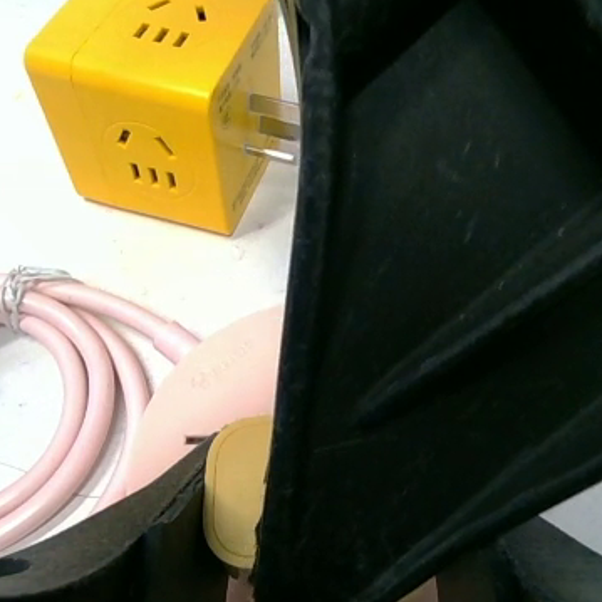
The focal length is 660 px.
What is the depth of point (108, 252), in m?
0.226
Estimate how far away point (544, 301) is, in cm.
7.3
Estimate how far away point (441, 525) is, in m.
0.085
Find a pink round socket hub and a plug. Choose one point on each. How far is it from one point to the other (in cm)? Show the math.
Pink round socket hub: at (223, 383), depth ≈ 17.1 cm
Plug: at (150, 64), depth ≈ 18.8 cm
Gap across the image ≈ 9.5 cm
Depth gap = 18.8 − 17.1 = 1.7 cm
Distance = √(gap across the image² + depth gap²) = √(9.5² + 1.7²) = 9.7 cm
